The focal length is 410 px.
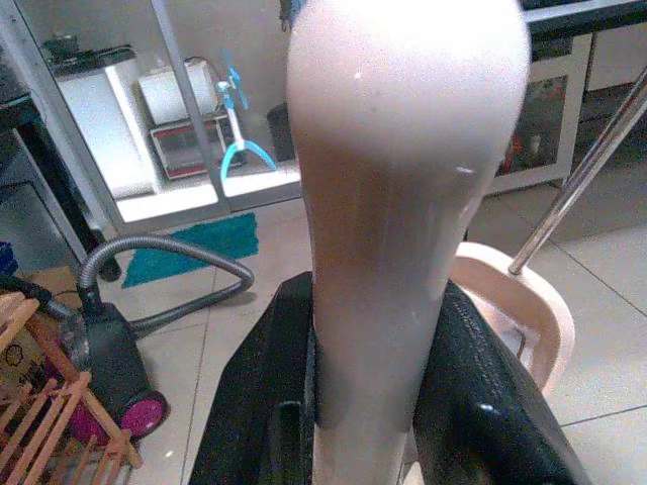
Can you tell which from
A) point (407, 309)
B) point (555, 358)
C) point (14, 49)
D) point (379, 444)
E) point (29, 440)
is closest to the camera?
point (407, 309)

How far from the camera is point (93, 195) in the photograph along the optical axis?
5.095 feet

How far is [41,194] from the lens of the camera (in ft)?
4.29

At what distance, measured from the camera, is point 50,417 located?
0.71 meters

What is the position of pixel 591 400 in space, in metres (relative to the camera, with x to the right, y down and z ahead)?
(0.534, 0.317, 0.812)

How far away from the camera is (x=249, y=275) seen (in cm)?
111.1

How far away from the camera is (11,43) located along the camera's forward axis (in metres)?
1.27

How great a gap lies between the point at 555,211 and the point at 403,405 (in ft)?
1.47

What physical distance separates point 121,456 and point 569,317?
34.34 inches

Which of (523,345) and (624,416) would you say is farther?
(624,416)

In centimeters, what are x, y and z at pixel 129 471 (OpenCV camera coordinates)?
(-41.2, 48.2, 85.4)

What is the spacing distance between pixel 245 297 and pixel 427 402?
121.6 cm

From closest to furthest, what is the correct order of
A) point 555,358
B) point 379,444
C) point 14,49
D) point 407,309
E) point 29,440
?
point 407,309, point 379,444, point 555,358, point 29,440, point 14,49

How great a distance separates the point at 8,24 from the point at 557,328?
1695 millimetres

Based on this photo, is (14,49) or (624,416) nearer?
(624,416)

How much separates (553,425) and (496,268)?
1.786 feet

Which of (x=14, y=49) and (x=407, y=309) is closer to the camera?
(x=407, y=309)

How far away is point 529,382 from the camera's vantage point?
64 mm

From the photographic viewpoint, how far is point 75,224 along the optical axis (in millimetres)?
1347

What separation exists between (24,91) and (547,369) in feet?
4.87

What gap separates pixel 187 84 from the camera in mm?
1452

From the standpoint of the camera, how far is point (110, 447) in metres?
0.83

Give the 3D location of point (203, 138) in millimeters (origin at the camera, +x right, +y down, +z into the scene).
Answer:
(-462, -393, 1549)
